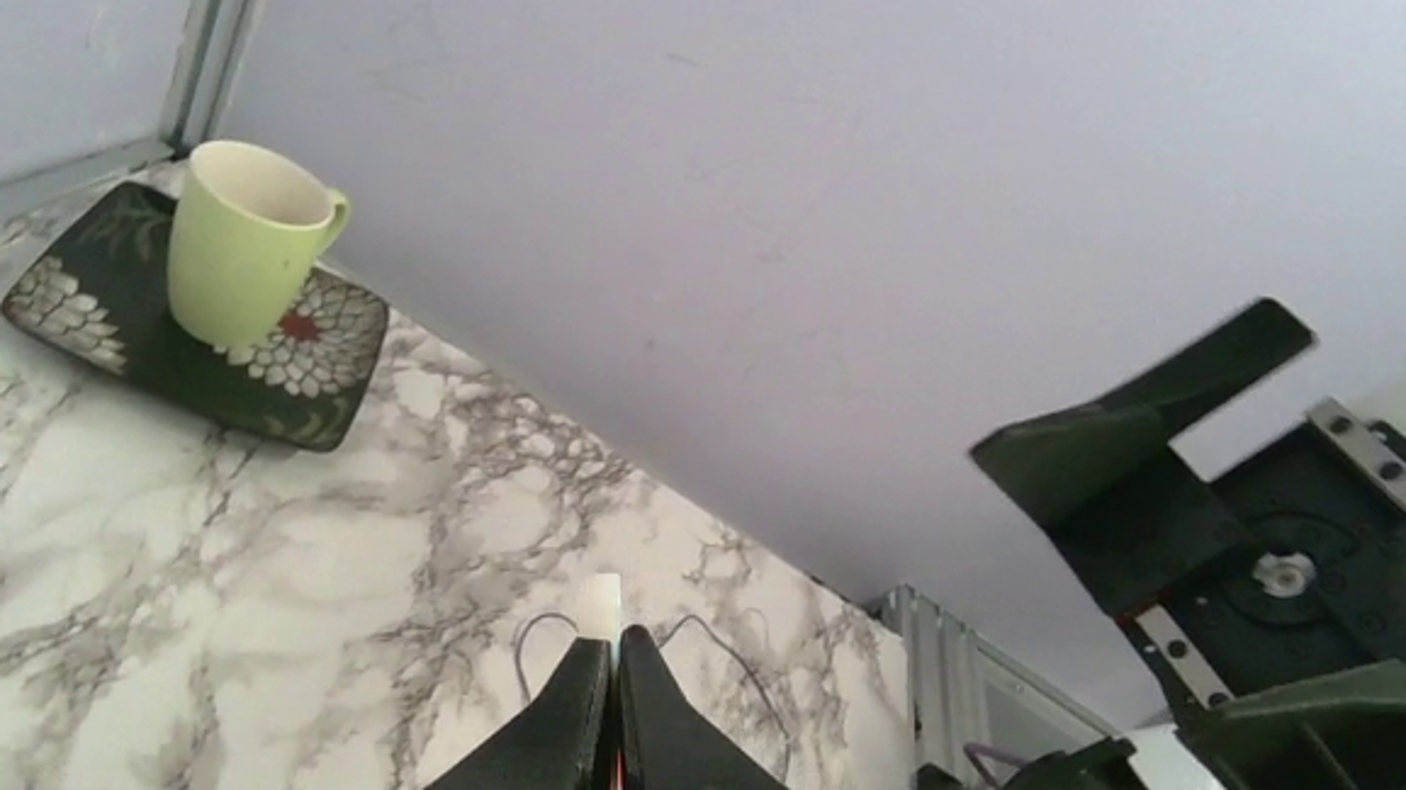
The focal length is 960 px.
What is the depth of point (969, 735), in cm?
77.3
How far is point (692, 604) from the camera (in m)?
0.690
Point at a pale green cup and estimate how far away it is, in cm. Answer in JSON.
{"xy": [256, 217], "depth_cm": 52.4}
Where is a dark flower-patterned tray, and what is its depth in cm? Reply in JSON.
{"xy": [88, 300], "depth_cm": 56.0}
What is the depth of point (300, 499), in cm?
55.9
